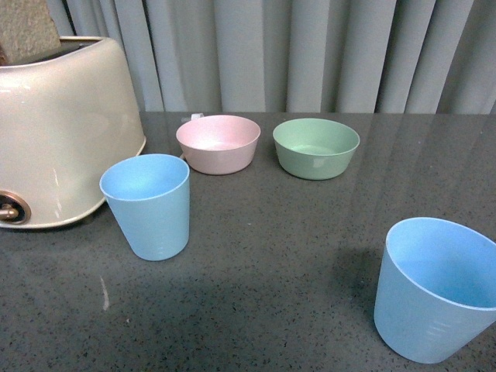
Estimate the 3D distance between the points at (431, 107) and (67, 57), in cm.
62.3
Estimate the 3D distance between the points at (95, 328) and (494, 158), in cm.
58.0
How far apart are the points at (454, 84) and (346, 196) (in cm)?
45.8
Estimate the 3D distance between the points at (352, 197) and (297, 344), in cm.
21.1
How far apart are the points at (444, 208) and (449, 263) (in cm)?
18.2
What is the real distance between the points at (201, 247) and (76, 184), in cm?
15.7
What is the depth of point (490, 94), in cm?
57.9
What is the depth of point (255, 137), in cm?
42.1
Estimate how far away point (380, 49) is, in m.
0.567
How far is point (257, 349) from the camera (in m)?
0.224
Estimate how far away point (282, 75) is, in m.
0.619
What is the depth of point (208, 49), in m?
0.593
